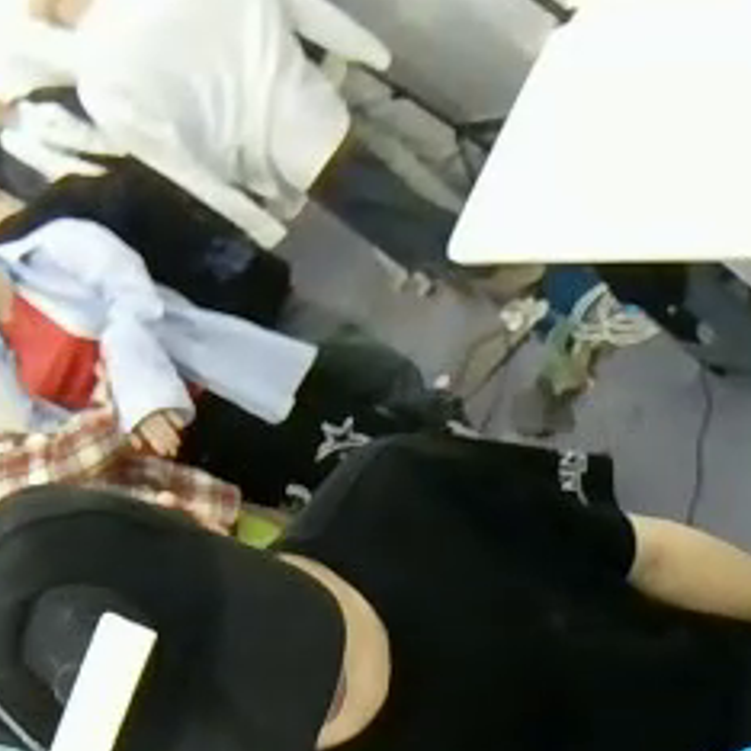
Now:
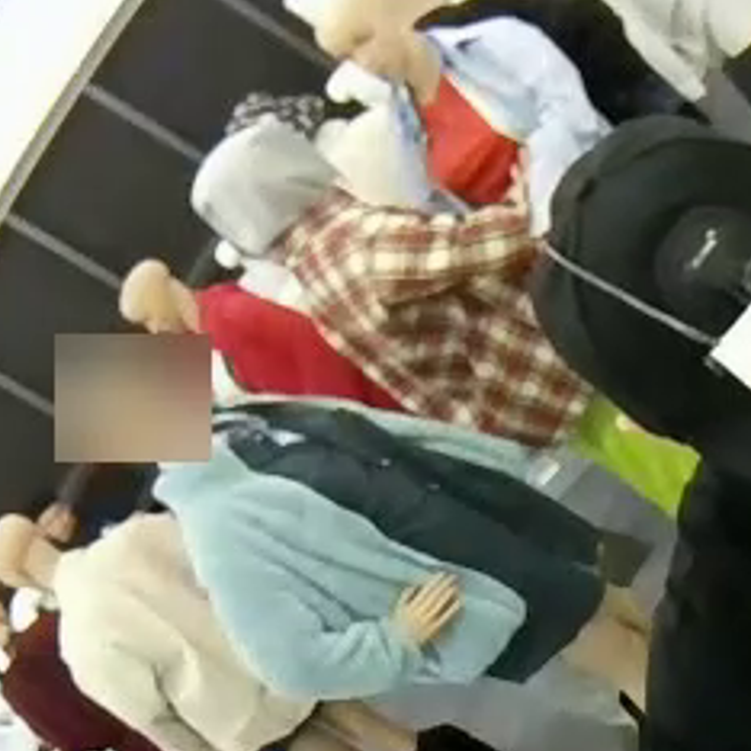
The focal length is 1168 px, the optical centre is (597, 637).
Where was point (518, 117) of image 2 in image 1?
[89, 316]
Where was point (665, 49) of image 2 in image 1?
[239, 199]
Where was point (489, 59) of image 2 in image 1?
[53, 266]
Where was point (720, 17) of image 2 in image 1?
[283, 155]
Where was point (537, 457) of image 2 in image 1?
hidden
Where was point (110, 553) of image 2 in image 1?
out of view
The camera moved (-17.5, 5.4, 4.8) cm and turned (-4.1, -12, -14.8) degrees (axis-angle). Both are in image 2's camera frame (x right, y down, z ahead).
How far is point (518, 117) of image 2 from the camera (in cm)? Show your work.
In image 1: (89, 316)
Lens distortion: too large to triangulate
Depth by eye: about 203.6 cm
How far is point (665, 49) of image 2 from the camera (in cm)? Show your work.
In image 1: (239, 199)
Lens distortion: too large to triangulate
Depth by eye: about 276.1 cm
